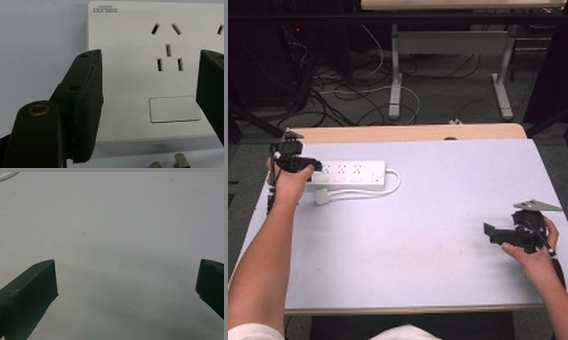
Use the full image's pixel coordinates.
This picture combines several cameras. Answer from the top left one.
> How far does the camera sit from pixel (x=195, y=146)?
15.0 cm
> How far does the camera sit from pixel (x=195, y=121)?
13.5 cm
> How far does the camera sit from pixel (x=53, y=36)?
16.6 cm
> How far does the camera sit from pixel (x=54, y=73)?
16.0 cm
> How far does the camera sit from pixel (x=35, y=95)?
15.6 cm
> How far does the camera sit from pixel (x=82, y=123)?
8.0 cm
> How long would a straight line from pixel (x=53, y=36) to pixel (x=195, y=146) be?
11.6 cm
